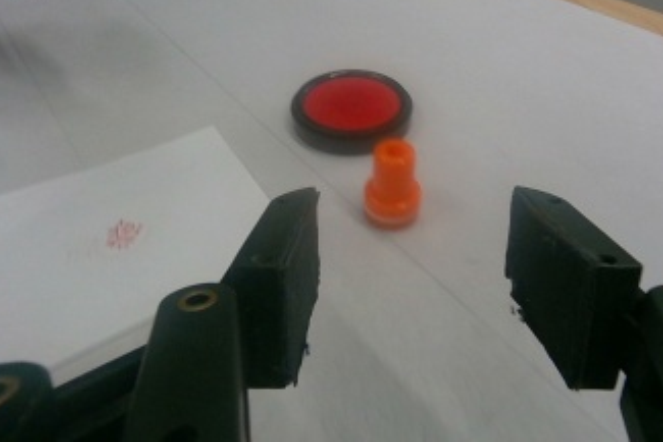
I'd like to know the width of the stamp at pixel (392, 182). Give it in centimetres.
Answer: 2.2 centimetres.
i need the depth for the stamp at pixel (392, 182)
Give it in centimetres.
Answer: 18.5 centimetres.
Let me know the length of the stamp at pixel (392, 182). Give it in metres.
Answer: 0.039 metres.
